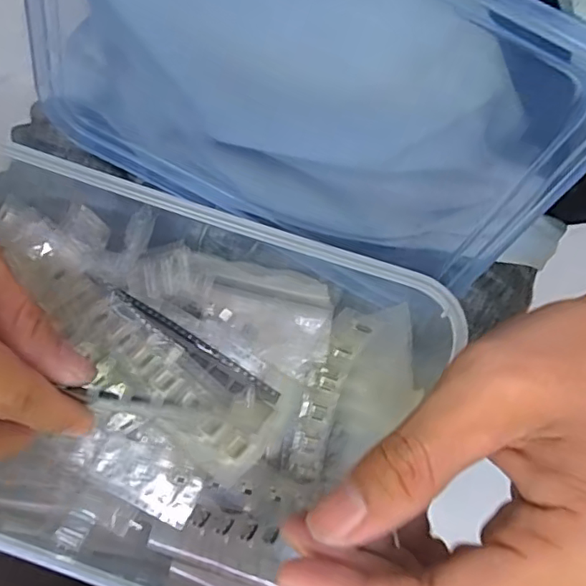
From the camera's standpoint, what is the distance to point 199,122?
312 millimetres

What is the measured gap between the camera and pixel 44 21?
0.942ft

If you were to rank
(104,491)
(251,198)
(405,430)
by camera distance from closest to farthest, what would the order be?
(405,430)
(104,491)
(251,198)

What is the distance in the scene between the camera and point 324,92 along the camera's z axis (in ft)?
0.912

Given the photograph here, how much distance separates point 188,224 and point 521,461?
0.811 feet

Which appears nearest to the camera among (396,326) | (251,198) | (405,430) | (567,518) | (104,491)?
(567,518)

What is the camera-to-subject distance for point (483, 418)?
0.487ft

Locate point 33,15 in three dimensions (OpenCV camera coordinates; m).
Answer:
(-0.128, -0.134, 0.285)

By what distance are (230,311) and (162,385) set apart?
0.058 m

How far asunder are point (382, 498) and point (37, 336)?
125mm

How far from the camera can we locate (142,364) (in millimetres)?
255

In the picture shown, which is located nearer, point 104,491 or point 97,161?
point 104,491

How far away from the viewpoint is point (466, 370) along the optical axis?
15.4cm

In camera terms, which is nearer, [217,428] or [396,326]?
[217,428]

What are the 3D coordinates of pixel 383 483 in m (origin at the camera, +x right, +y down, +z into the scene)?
(0.024, 0.051, 0.149)

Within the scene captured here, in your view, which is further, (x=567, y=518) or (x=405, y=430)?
(x=405, y=430)

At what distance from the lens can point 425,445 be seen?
148mm

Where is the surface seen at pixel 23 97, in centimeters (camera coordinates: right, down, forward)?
(-57.2, -40.7, 120.5)

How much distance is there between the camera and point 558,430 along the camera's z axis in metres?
0.145

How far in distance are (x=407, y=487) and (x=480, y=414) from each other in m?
0.027

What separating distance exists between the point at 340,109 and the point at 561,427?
7.34 inches

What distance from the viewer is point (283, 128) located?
11.62 inches
